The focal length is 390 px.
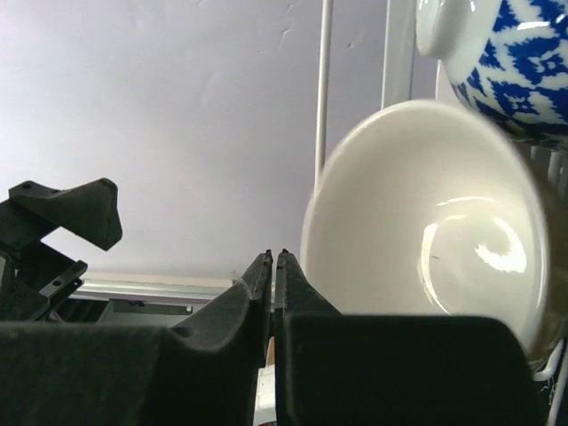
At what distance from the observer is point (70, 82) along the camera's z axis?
1.812 feet

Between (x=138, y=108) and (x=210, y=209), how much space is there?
0.656 ft

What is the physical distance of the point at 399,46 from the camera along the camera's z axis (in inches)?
7.47

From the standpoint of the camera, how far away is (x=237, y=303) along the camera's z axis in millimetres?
93

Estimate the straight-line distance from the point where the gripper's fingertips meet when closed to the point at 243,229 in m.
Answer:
0.548

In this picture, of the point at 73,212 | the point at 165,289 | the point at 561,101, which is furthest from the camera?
the point at 165,289

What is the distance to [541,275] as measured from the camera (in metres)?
0.118

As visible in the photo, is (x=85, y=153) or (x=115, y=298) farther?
(x=115, y=298)

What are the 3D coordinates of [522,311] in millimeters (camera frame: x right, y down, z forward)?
(88, 36, 138)

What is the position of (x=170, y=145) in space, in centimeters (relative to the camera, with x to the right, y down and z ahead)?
(-17.4, -10.3, 59.8)

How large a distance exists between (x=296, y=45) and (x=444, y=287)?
40.0cm

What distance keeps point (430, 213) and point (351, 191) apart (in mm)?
35

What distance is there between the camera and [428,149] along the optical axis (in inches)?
5.67

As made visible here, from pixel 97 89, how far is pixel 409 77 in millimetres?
500

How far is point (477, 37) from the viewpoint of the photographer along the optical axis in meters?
0.113

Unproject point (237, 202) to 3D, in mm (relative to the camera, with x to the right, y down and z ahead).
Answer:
(-78, -17, 654)

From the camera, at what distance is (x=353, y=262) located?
17.1cm

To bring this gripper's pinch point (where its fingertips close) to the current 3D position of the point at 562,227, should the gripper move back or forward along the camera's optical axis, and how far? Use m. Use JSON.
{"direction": "back", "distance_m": 0.028}

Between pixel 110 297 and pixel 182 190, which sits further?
pixel 110 297

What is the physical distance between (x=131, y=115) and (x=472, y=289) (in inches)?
21.46

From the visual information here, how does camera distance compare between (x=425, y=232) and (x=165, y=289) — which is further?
(x=165, y=289)

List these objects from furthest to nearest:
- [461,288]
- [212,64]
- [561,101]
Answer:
[212,64] → [461,288] → [561,101]

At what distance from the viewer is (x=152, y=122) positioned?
57.5cm

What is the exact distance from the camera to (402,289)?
172 millimetres

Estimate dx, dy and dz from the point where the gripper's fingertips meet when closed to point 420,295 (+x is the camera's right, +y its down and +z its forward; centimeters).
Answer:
(6.5, 1.8, 2.1)

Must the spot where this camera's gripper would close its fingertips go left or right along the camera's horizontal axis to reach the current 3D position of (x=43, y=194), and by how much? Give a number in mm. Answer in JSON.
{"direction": "left", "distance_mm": 204}

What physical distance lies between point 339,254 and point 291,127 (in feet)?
1.338
